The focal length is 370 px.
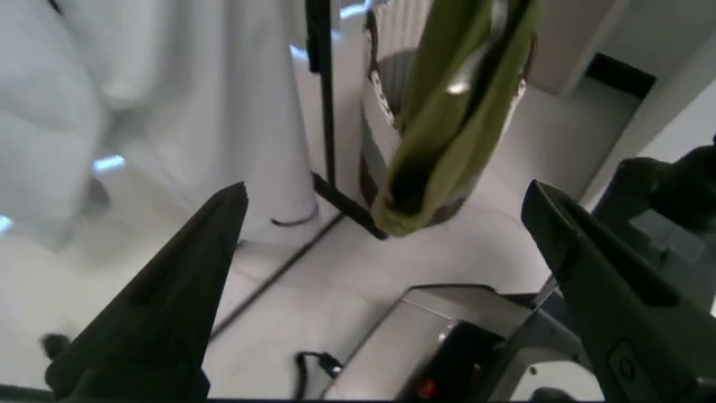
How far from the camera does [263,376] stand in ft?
2.63

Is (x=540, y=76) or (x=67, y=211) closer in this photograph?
(x=67, y=211)

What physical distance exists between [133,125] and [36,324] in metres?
0.72

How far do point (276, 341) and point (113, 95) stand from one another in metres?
0.63

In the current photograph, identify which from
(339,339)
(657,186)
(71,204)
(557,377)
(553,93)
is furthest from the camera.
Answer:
(553,93)

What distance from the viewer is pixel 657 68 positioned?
1.26 m

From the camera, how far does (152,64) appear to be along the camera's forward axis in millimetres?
366

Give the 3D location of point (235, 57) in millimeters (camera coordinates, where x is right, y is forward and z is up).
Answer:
(-128, 384, 154)

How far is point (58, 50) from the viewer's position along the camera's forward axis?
0.34 m

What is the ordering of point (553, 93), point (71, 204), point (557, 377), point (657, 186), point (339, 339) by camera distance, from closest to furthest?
point (557, 377)
point (657, 186)
point (71, 204)
point (339, 339)
point (553, 93)

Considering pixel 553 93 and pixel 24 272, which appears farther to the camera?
pixel 553 93

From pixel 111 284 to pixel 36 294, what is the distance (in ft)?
0.56

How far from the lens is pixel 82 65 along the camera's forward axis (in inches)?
14.09

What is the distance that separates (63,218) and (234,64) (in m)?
0.39

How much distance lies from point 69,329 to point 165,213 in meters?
0.34

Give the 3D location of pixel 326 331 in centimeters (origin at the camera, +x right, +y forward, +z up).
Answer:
(-7.0, 86.0, -30.5)

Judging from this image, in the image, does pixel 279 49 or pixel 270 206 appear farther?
pixel 270 206

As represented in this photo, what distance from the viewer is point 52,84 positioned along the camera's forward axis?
368 mm

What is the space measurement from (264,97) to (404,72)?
0.66 metres

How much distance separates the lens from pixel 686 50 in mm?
1188

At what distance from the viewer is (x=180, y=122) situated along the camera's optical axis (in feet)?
1.46

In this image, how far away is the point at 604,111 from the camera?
128.2cm

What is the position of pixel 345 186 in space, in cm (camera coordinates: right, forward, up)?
(-3.1, 106.8, 4.8)
